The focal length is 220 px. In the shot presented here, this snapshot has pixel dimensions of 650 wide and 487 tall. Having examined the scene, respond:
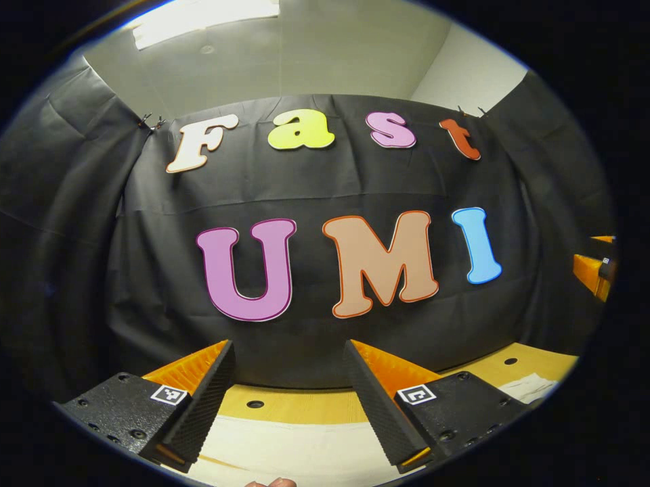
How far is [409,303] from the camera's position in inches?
21.64

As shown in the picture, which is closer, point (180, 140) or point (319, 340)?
point (319, 340)

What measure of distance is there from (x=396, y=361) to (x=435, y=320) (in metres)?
0.54

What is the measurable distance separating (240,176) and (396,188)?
48.4 cm

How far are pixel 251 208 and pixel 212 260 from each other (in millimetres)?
199

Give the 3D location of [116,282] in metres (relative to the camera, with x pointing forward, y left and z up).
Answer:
(0.464, 0.692, -0.149)

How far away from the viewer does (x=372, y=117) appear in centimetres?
73.9

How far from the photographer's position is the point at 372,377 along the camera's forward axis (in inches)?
3.70

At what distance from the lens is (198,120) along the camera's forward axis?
0.70 meters

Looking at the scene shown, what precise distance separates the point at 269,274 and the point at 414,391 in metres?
0.50

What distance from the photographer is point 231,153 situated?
629mm

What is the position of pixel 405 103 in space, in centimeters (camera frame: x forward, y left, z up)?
(80.7, -43.1, 77.5)

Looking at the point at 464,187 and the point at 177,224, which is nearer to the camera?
the point at 177,224

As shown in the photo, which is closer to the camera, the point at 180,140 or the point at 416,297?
the point at 416,297

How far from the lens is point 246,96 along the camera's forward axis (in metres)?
1.28

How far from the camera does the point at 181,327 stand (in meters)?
0.51

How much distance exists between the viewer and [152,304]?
1.639 ft

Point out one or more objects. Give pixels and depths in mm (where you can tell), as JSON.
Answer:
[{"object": "trousers", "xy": [293, 447]}, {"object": "wooden table", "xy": [293, 405], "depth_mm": 459}]
